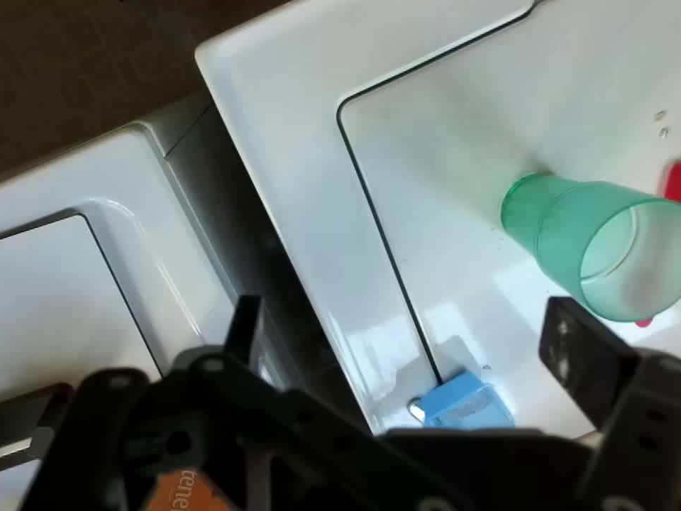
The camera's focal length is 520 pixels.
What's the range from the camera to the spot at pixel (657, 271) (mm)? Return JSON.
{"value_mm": 395}
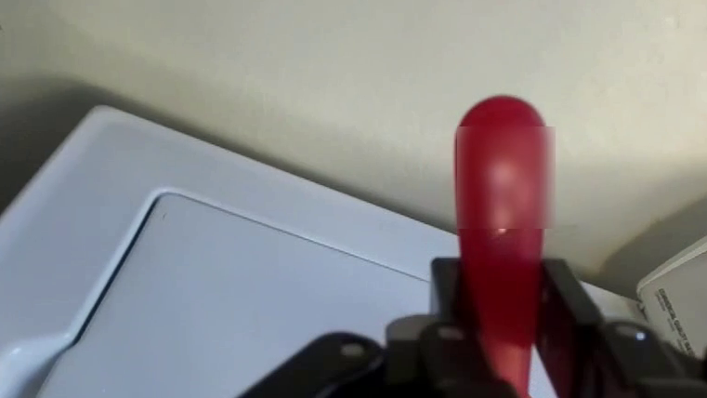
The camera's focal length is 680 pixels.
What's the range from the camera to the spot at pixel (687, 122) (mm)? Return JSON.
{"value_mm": 676}
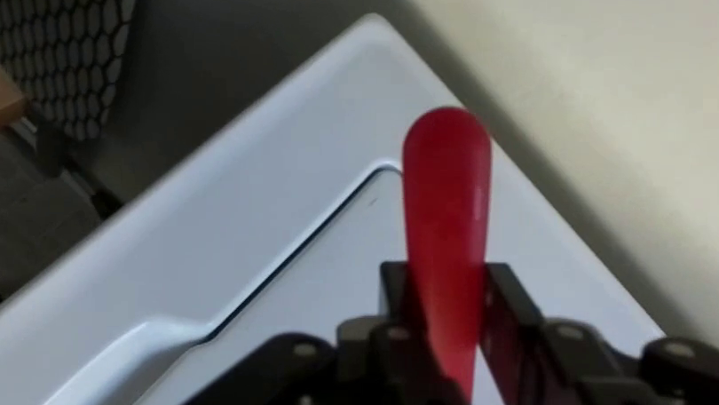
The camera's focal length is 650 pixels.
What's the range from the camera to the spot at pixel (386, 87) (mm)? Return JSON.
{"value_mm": 456}
